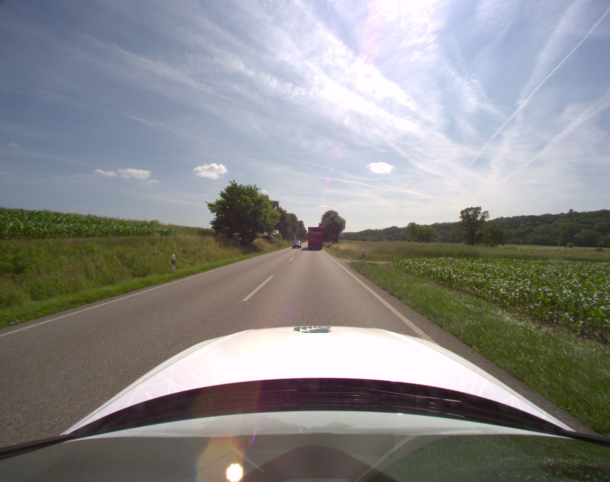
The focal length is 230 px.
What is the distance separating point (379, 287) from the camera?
289 inches

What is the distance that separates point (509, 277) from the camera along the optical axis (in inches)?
341

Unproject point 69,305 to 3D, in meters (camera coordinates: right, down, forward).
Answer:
(-5.83, 1.57, 5.56)

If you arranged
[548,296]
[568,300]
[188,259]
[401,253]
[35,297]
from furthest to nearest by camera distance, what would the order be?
[401,253] > [188,259] > [35,297] > [548,296] > [568,300]

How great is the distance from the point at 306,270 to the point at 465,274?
285 inches

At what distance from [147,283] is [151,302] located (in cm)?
281

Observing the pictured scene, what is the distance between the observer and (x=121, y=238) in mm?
14589

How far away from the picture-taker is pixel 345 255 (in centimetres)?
2681

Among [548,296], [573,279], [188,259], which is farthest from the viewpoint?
[188,259]

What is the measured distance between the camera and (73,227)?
41.5 ft

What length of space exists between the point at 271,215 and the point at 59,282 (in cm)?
2837

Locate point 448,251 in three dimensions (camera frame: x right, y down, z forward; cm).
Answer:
(1357, 115, 2225)

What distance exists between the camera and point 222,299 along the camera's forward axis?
6034 mm

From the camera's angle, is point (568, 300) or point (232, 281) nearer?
point (568, 300)

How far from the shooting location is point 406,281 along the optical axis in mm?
7590

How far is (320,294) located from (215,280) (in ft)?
16.2

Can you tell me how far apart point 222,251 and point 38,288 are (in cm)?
1556

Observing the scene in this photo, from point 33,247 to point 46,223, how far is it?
463 centimetres

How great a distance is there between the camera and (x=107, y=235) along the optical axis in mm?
15807

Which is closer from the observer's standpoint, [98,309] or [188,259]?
[98,309]

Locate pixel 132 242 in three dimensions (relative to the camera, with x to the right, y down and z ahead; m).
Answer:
(-10.83, 0.18, 13.98)

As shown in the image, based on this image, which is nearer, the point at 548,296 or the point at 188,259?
the point at 548,296

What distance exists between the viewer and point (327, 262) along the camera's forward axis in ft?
55.1
